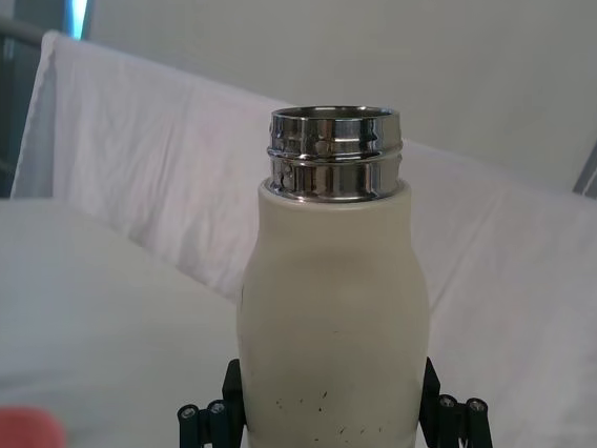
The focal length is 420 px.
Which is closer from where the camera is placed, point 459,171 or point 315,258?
point 315,258

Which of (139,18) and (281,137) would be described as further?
(139,18)

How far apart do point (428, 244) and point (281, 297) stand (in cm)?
44.8

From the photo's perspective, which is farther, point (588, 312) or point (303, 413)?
point (588, 312)

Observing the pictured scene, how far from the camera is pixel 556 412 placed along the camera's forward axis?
0.479 m

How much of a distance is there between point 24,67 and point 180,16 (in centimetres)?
42.2

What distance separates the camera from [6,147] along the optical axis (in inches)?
45.74

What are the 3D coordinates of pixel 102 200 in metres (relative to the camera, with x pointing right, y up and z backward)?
(-0.407, 0.049, -0.875)

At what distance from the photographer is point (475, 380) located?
20.60 inches

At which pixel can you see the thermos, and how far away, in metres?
(331, 314), 0.123 metres

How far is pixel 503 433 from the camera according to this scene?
510 millimetres

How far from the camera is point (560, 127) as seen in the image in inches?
25.59

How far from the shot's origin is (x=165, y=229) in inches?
31.13

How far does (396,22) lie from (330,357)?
788 millimetres

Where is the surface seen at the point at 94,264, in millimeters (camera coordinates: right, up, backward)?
(-309, -62, -634)

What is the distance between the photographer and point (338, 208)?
0.379 feet

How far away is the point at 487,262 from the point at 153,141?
0.614 meters

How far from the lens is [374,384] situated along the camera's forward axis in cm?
13.1
